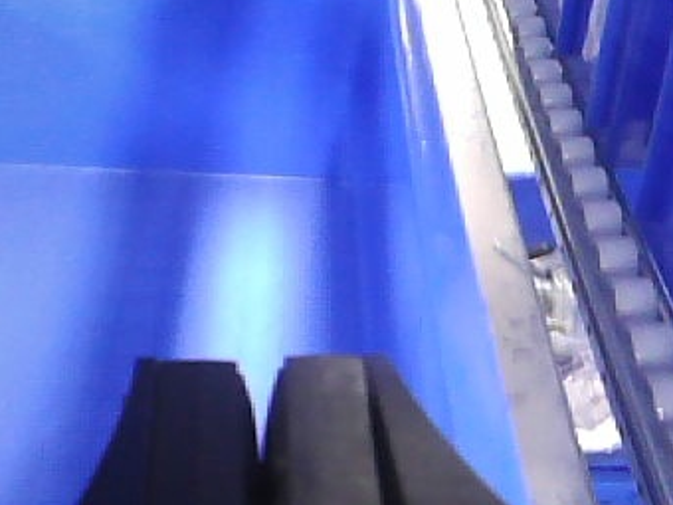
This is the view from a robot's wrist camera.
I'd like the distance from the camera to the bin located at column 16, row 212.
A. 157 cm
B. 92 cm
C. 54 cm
C. 54 cm
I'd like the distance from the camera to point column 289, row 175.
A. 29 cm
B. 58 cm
B. 58 cm
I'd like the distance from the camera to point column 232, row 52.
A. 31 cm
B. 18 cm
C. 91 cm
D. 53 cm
D. 53 cm
